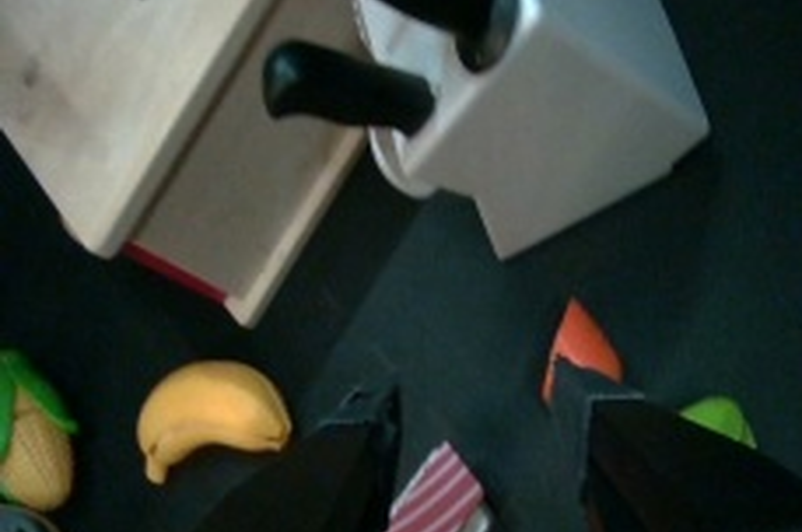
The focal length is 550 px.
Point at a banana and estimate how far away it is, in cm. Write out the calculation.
Pixel: (197, 404)
Opposite edges: (138, 433), (280, 393)
Apparent size = √((280 - 138)² + (433 - 393)²) = 148 px
Actual size ≈ 8.2 cm
Depth = focal length · actual size / apparent size = 550 · 8.2 / 148 = 30.5 cm
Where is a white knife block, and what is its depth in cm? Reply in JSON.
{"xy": [593, 96], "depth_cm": 19.1}
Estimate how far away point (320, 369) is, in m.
0.300
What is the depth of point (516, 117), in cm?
18.6
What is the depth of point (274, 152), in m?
0.271
